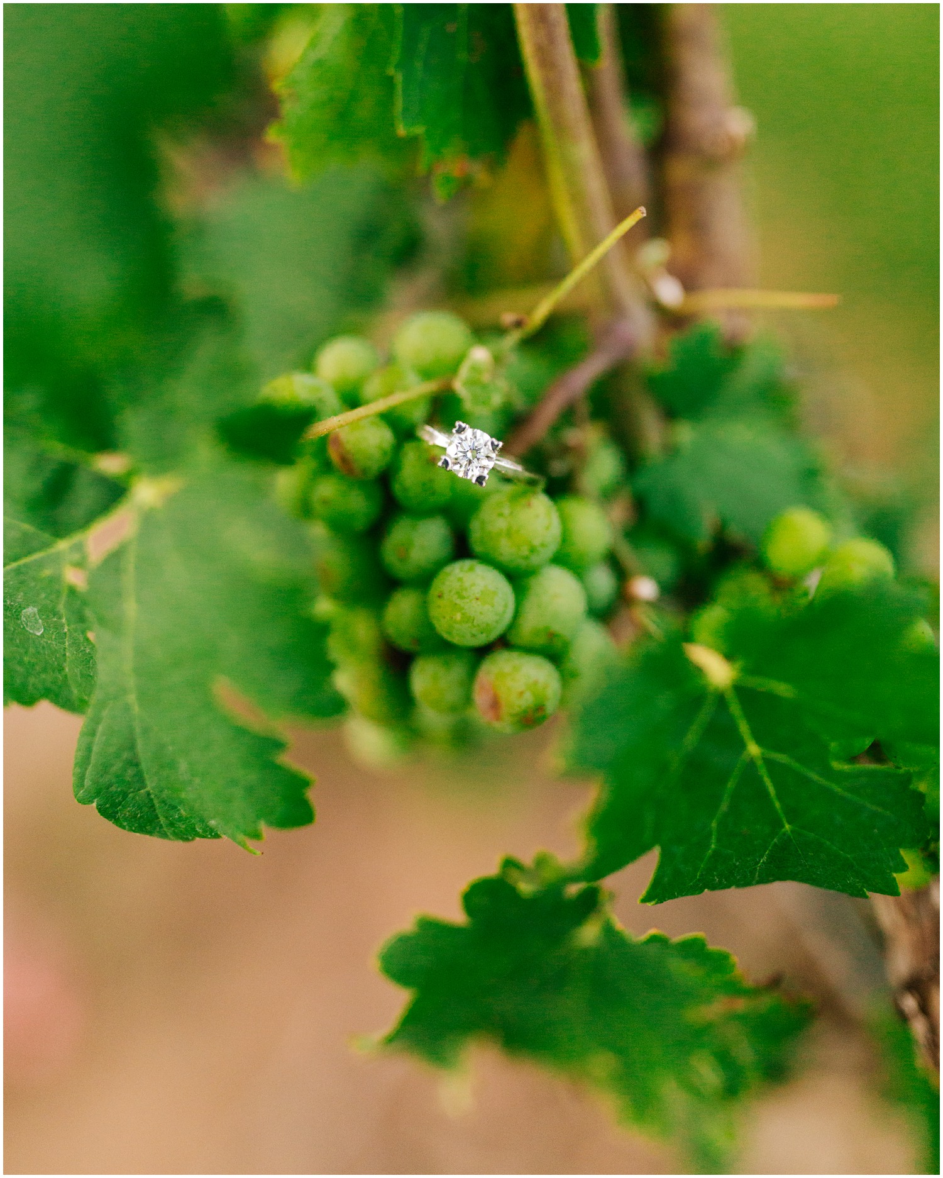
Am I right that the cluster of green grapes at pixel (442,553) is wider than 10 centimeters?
nope
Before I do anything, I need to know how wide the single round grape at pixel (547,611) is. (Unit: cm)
~1.2 centimeters
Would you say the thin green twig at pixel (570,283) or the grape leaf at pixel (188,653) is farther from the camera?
the grape leaf
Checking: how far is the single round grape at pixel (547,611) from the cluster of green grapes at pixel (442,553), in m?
~0.016 meters
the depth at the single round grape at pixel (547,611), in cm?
~13.5 centimeters
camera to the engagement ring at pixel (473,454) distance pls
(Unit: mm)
~126 millimeters
